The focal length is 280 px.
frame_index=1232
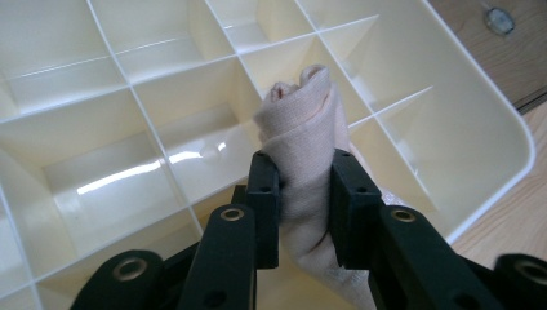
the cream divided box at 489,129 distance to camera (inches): 6.5
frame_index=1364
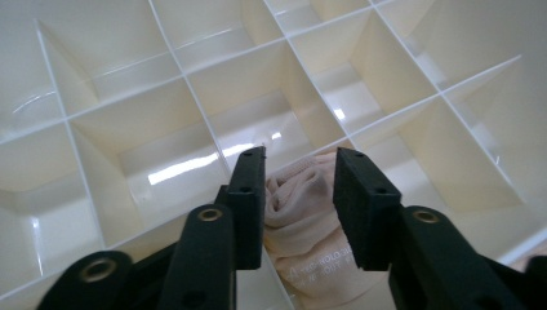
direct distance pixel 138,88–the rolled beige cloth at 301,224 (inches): 5.7
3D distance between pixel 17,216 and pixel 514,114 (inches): 11.5
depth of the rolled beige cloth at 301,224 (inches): 4.4
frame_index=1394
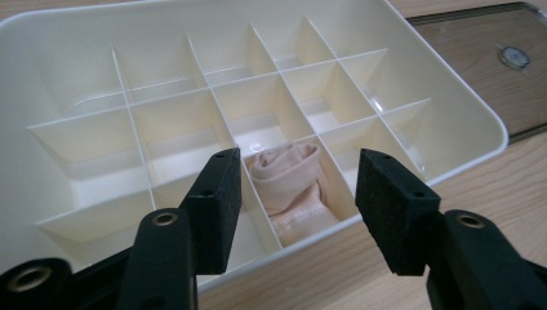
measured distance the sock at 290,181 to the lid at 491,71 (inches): 13.4
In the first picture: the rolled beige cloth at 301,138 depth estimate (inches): 3.3
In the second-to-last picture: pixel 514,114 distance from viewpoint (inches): 6.6
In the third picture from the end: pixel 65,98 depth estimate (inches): 6.5
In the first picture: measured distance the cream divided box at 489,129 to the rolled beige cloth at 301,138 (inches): 5.7
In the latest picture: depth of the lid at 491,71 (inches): 13.8
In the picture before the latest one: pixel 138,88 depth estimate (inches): 7.3
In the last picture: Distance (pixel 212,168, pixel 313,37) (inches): 8.6
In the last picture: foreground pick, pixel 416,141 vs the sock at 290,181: sock at 290,181
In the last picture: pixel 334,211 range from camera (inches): 7.7
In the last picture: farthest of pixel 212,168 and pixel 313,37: pixel 313,37
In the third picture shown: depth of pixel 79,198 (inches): 7.8
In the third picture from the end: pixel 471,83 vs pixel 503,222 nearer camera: pixel 471,83
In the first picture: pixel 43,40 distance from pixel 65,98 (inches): 1.3
